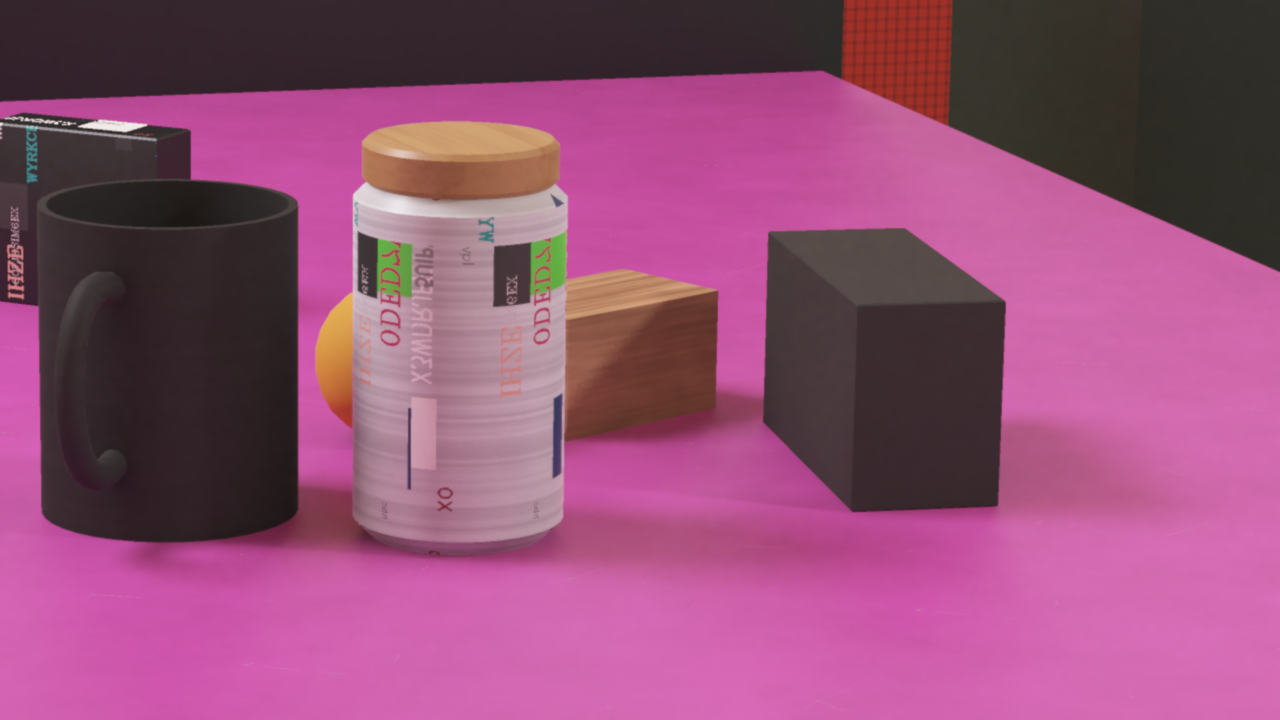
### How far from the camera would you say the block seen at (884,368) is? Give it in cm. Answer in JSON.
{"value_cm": 145}

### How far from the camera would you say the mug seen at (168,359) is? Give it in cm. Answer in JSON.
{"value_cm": 139}

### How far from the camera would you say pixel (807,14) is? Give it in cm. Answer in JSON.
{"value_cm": 238}

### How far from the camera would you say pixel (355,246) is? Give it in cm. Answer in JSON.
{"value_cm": 139}

